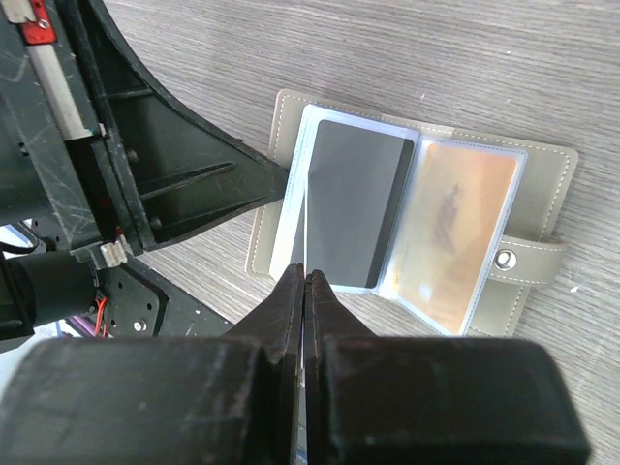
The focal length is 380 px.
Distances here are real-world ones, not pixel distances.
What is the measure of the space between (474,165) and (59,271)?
1.094ft

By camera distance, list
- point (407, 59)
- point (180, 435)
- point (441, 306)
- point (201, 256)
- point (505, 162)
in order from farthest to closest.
1. point (201, 256)
2. point (407, 59)
3. point (441, 306)
4. point (505, 162)
5. point (180, 435)

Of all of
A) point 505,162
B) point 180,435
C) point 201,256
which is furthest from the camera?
point 201,256

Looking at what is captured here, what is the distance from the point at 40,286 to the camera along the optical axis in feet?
1.007

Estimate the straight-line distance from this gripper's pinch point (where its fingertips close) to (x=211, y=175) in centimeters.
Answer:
6.6

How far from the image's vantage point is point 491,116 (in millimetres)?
194

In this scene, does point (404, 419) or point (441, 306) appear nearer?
point (404, 419)

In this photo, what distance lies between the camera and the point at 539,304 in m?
0.193

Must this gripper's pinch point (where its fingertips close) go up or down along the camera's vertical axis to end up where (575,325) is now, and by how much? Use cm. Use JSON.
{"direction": "down", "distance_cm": 2.8}

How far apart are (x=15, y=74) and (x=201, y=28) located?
192 mm

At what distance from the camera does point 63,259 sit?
0.331m

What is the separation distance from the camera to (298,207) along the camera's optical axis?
0.194 meters

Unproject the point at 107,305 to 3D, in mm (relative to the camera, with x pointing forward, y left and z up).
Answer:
(354, 192, -69)

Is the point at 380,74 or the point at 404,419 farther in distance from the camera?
the point at 380,74

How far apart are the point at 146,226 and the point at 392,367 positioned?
0.140 metres

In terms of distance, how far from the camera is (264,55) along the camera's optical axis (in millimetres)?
252

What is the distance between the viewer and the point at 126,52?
135mm

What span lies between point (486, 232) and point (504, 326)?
6.4cm

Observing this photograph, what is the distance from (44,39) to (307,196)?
11.8 centimetres

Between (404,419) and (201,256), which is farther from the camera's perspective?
(201,256)

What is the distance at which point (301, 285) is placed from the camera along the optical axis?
0.403 ft

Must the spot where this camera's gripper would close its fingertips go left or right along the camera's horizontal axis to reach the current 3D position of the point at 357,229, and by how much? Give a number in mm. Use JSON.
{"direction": "right", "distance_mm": 28}

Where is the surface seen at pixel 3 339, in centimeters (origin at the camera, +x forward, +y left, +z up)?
(26.8, 22.0, -7.7)

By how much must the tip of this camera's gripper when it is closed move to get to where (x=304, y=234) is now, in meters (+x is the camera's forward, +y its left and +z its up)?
(0.045, 0.001, 0.017)

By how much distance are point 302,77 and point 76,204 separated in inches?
6.38

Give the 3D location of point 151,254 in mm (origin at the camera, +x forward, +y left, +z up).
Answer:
(328, 139, -19)

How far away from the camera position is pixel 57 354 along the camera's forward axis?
1.33 inches
